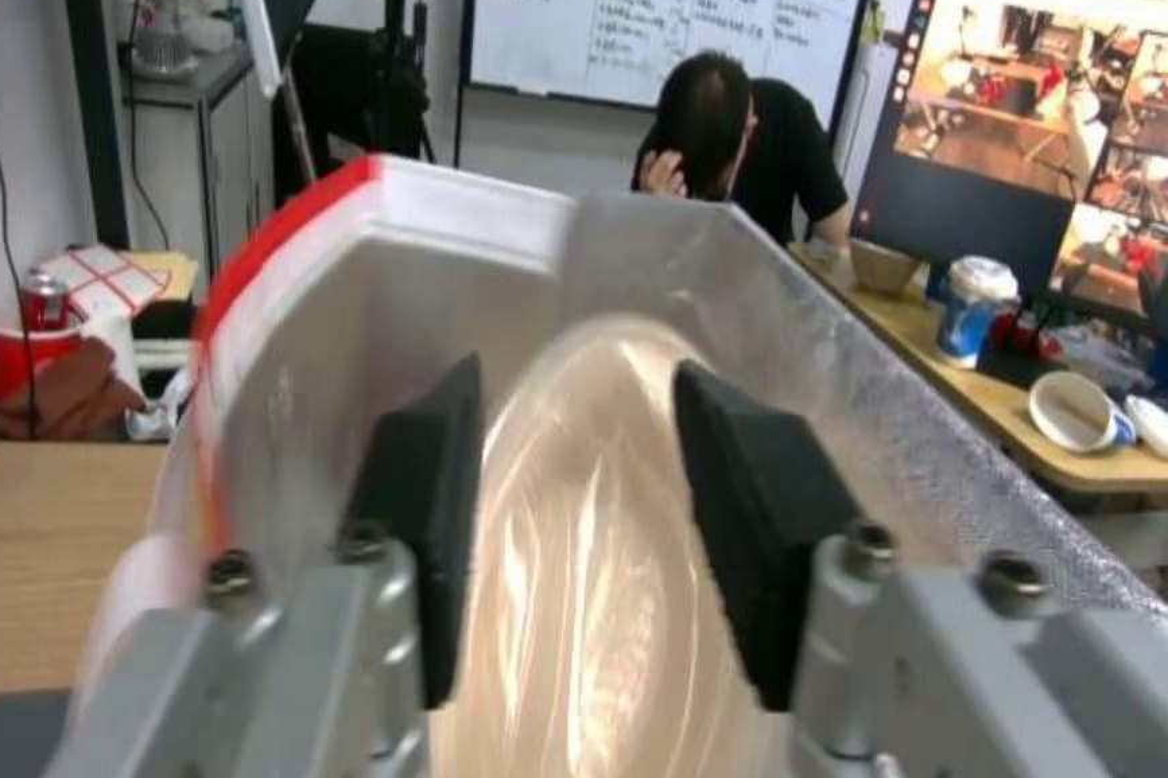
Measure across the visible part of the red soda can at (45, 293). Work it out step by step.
True size ≈ 8.2 cm
Edges: (45, 273), (45, 330)
Size in the image = 330 − 273 = 57 px
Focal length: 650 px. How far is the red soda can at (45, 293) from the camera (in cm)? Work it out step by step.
Depth = focal length × true size ÷ size in the image = 650 × 8.2 ÷ 57 = 93.5 cm
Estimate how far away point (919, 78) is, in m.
0.996
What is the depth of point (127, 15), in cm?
145.6
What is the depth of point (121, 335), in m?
1.002
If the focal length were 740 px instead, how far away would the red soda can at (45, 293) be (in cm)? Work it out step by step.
Depth = focal length × true size ÷ size in the image = 740 × 8.2 ÷ 57 = 106.5 cm
